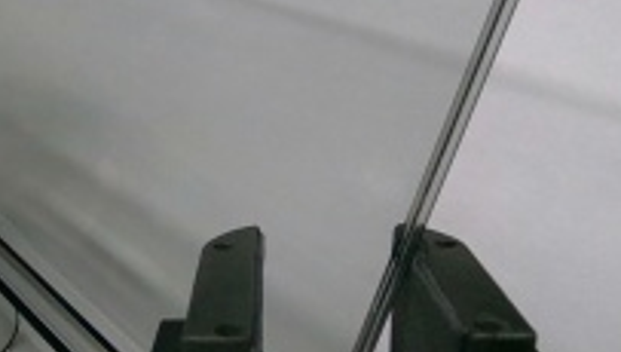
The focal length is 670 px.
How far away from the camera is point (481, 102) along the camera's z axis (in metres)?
0.22

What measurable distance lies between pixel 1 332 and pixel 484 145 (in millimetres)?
158

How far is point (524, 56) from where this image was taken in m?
0.23

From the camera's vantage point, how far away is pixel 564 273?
0.562ft

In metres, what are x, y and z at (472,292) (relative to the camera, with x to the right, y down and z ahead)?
(0.019, 0.014, 0.080)

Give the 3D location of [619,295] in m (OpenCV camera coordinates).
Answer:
(0.075, 0.029, 0.164)

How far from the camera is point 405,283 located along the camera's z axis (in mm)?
93

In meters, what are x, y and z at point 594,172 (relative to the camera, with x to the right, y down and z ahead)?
(0.079, 0.000, 0.191)

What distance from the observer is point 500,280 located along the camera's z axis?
17.4cm

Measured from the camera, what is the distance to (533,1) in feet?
0.82

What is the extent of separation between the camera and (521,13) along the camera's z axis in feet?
0.81

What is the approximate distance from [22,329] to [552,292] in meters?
0.15

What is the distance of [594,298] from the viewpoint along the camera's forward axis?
0.16 m

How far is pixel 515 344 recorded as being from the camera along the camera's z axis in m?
0.07
